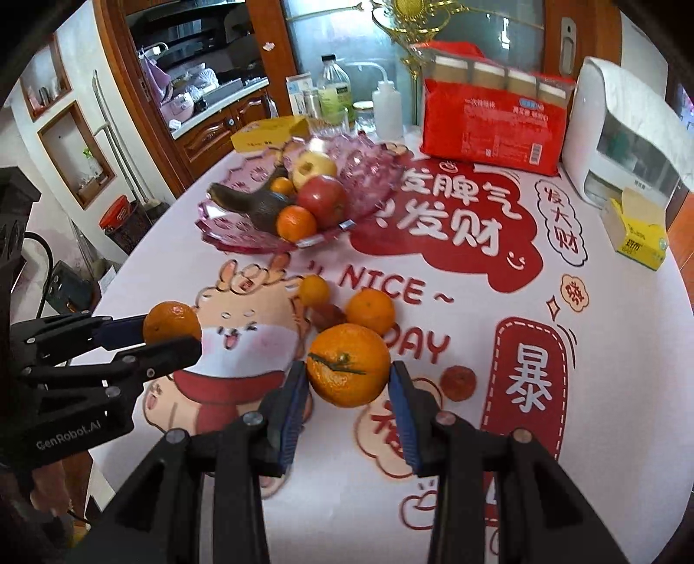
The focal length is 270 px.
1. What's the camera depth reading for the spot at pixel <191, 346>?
129 mm.
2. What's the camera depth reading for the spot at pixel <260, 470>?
62 mm.
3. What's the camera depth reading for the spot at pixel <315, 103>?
497 mm.
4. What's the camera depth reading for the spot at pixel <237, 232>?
320 mm.
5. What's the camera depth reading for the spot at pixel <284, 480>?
188 mm.
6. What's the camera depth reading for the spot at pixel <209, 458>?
60 mm.
